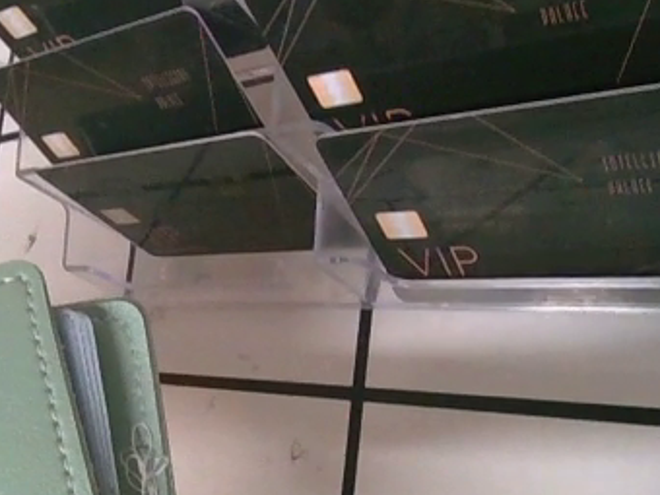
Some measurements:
Q: Estimate the camera's range to the spot at pixel [546, 214]. Give it in m. Round it.
A: Around 0.16 m
Q: What's the z-distance of the spot at pixel [150, 414] from the camera in m? Round it.
A: Around 0.13 m
Q: Compute the depth of the credit cards at [530, 191] in camera coordinates. Give it in m. Round it.
A: Around 0.16 m
Q: Please tell me the depth of the spot at pixel [418, 334] as seen from the camera. Give it in m. Round it.
A: Around 0.20 m
